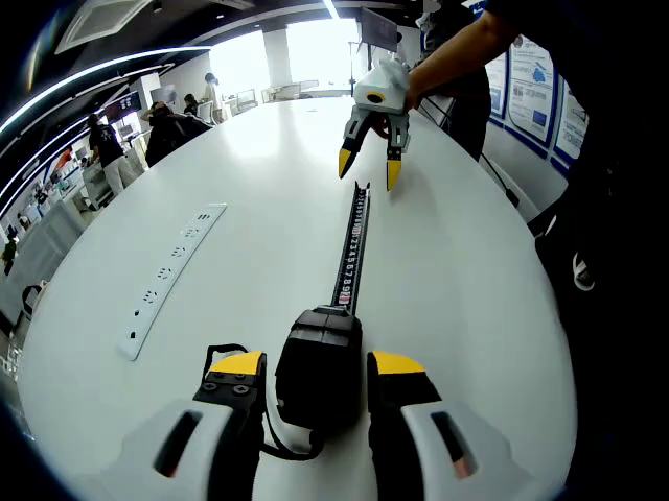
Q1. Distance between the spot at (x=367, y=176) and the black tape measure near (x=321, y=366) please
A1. 0.372m

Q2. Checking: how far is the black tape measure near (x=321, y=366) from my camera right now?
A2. 0.099m

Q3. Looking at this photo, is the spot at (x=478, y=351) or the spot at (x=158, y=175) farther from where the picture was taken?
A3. the spot at (x=158, y=175)

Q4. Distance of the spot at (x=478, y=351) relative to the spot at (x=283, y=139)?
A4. 0.699m

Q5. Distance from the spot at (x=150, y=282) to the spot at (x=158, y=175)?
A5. 0.540m

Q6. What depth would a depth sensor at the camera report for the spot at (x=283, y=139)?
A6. 0.616m

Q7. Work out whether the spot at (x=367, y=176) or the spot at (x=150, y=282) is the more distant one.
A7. the spot at (x=367, y=176)

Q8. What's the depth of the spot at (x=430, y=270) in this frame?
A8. 0.239m

